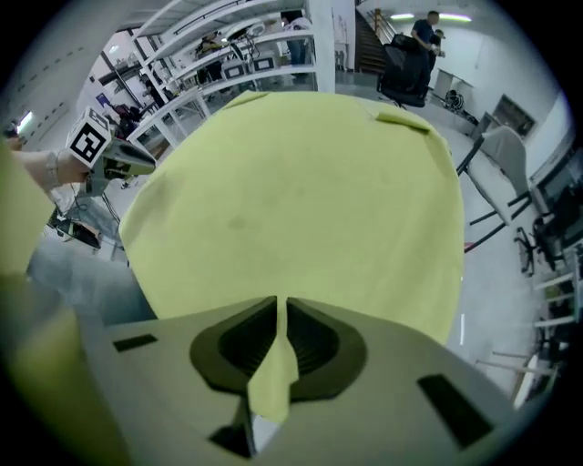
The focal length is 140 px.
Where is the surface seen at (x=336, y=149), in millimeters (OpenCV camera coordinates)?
(81, -125, 180)

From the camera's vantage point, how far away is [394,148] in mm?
164

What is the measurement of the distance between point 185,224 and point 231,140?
0.19 metres

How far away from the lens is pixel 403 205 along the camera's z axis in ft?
0.43

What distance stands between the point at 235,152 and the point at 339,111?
240 millimetres

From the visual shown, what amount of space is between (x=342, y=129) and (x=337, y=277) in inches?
9.60

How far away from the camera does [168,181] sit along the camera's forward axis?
236 mm

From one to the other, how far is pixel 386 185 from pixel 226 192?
21.4 centimetres

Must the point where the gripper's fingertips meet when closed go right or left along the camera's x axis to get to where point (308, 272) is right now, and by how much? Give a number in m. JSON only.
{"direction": "right", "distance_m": 0.031}

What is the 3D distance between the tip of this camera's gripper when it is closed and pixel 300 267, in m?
0.04

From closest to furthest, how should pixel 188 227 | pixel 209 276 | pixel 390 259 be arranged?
1. pixel 390 259
2. pixel 209 276
3. pixel 188 227

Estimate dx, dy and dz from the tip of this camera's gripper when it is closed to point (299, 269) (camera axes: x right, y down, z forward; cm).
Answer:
(2.3, -1.8, 2.1)

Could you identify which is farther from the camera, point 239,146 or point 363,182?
point 239,146

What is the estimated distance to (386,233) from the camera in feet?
0.41

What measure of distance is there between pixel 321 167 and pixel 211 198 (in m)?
0.16

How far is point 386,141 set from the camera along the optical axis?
173 mm

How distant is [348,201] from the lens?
144 millimetres

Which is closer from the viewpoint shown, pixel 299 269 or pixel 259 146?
pixel 299 269

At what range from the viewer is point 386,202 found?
0.444 feet

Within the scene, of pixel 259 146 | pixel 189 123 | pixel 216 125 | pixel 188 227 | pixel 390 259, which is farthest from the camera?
pixel 189 123

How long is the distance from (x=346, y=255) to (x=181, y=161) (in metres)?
0.38

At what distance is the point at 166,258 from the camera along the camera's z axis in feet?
0.53

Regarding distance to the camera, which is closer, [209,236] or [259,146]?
[209,236]

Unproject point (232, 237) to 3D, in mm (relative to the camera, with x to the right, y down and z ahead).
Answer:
(-57, 4, 153)

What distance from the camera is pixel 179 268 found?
0.491 ft

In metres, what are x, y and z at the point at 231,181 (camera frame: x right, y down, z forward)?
(-0.075, -0.077, 0.190)
